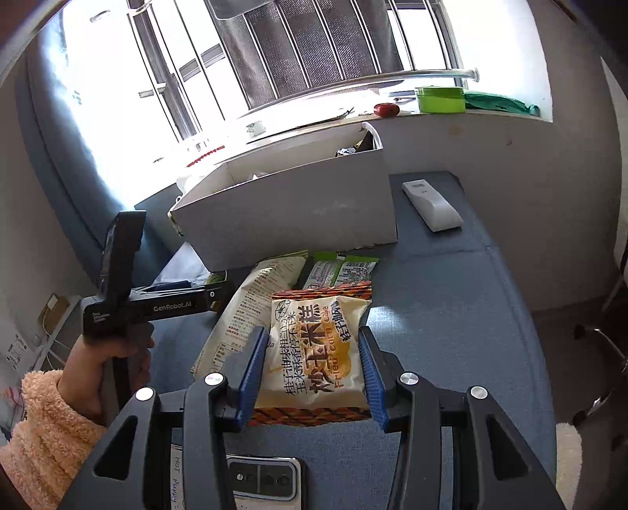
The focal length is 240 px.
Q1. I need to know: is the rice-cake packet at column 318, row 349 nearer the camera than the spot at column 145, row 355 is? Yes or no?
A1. yes

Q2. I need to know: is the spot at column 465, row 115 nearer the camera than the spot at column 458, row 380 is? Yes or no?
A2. no

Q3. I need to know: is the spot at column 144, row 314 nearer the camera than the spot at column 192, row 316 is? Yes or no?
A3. yes

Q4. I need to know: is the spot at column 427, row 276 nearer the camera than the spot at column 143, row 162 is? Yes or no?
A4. yes

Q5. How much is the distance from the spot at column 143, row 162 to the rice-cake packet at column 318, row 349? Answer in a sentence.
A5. Between the spot at column 143, row 162 and the rice-cake packet at column 318, row 349, the distance is 95 cm.

